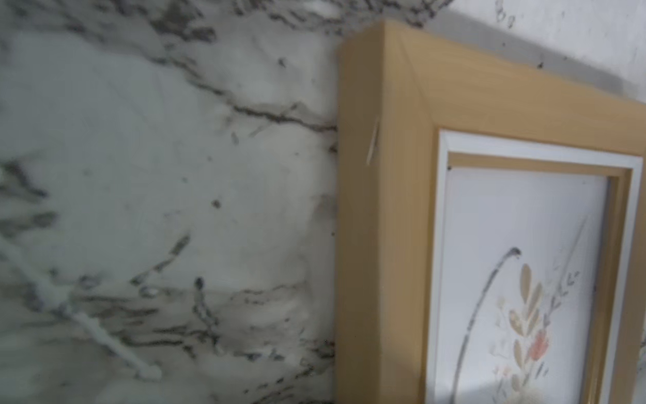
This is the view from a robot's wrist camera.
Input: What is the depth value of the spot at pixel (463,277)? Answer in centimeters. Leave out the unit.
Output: 9.4
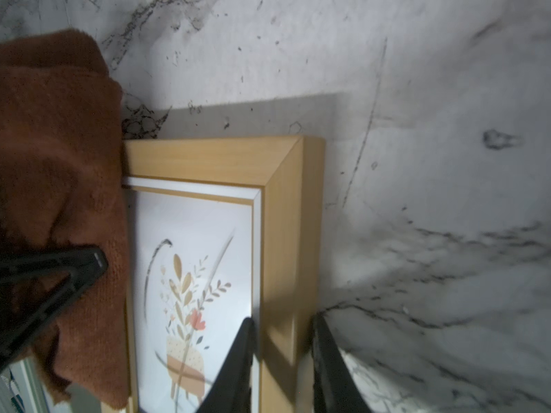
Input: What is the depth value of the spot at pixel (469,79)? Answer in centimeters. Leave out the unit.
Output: 5.9
